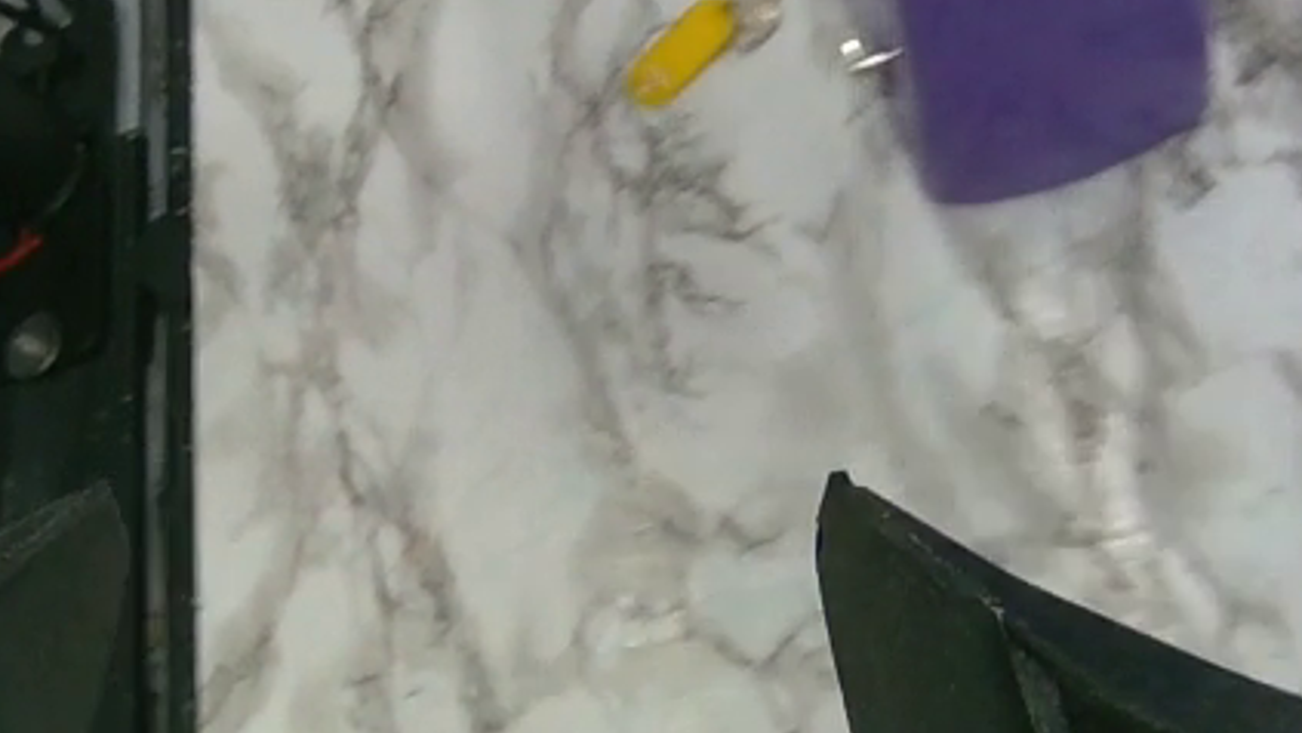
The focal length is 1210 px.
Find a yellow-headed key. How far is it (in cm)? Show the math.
Pixel: (700, 35)
Endpoints: (633, 96), (734, 6)
Size in pixels = √((734 − 633)² + (96 − 6)²) = 135 px
True size ≈ 4.7 cm
Distance = focal length × true size / size in pixels = 1210 × 4.7 / 135 = 42.1 cm
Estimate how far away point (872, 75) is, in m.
0.401
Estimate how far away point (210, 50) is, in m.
0.548
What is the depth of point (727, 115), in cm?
41.9
